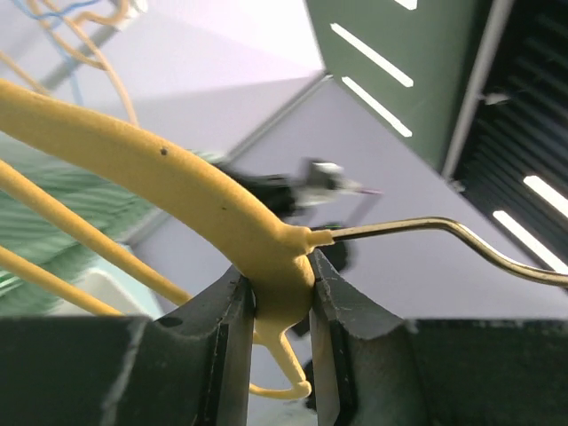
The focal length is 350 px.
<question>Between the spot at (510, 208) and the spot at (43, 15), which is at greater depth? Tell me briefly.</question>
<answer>My answer is the spot at (510, 208).</answer>
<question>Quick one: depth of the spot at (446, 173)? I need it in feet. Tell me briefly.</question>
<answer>11.0 ft or so.</answer>
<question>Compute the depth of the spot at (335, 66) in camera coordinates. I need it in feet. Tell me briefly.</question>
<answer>Around 7.0 ft.</answer>
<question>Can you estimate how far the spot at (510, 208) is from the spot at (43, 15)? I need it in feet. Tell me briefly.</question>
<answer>Roughly 10.7 ft.</answer>
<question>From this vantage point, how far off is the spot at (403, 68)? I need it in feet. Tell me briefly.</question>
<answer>6.7 ft, roughly.</answer>
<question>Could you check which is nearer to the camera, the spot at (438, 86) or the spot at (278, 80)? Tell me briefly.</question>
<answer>It looks like the spot at (278, 80) is nearer.</answer>
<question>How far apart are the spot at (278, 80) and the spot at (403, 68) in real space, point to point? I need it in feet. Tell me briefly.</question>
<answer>Somewhere around 4.1 ft.</answer>
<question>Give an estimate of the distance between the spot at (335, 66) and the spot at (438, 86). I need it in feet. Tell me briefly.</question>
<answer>About 2.2 ft, straight-line.</answer>
